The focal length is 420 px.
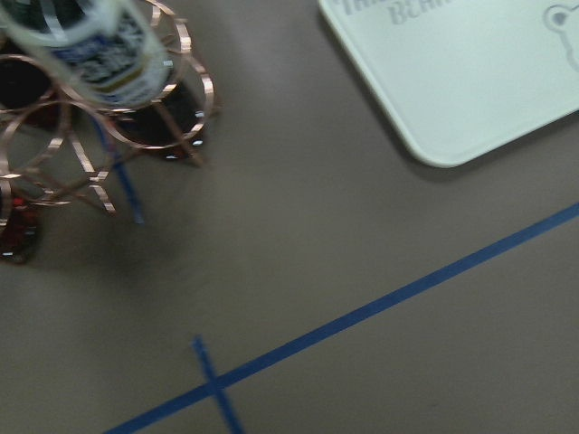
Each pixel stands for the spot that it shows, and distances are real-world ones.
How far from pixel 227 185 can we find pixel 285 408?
0.190 meters

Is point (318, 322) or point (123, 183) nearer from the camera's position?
point (318, 322)

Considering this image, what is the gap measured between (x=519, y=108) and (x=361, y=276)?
0.680 feet

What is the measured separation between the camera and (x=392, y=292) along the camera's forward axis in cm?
34.6

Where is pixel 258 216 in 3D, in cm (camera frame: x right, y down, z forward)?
(-2.7, -0.3, 36.5)

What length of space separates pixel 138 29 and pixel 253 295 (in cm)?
21.2

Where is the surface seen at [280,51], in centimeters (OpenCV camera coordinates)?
(-0.9, -16.0, 40.0)

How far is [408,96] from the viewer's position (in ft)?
1.244

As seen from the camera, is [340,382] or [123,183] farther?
[123,183]

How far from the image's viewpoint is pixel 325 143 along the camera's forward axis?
377mm

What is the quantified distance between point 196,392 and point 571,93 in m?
0.413

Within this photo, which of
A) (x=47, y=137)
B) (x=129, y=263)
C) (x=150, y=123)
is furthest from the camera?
(x=47, y=137)

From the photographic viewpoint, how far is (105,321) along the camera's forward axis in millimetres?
352

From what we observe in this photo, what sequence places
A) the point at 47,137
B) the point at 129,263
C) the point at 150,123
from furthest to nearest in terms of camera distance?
the point at 47,137
the point at 129,263
the point at 150,123

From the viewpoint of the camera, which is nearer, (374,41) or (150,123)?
(150,123)

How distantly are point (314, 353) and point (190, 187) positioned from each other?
17.7 centimetres

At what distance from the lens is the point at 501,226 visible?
13.99 inches

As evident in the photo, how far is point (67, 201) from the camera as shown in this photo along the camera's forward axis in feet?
1.226

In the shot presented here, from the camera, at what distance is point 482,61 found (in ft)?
1.260

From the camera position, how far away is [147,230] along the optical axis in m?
0.367

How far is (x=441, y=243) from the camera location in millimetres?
354

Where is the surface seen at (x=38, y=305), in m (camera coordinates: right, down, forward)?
(-0.214, 0.073, 0.358)

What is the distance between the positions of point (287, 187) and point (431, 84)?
0.530 ft
